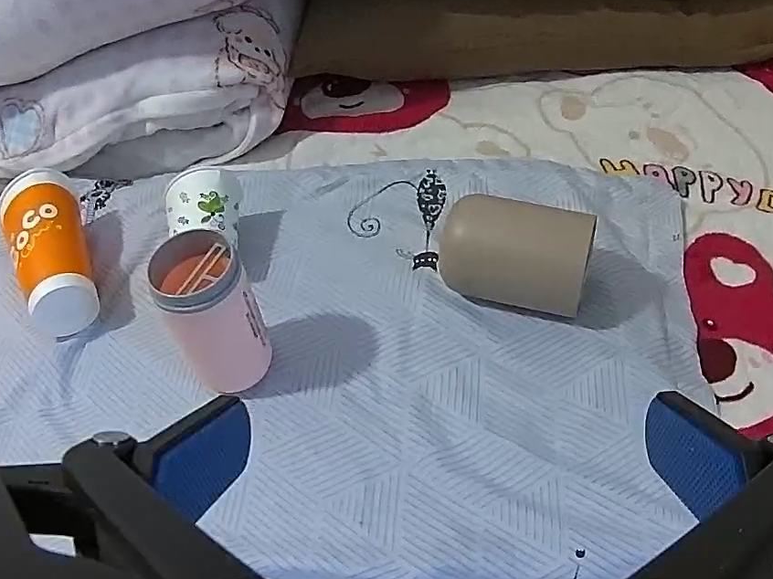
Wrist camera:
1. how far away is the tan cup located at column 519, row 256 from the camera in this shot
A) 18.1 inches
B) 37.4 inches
A)
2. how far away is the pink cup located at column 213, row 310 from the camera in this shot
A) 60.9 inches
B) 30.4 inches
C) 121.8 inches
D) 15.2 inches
D)
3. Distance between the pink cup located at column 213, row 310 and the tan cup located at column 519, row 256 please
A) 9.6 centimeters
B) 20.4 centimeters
B)
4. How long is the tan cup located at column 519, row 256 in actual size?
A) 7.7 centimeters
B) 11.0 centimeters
B)
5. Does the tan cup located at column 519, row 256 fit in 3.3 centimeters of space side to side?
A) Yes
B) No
B)
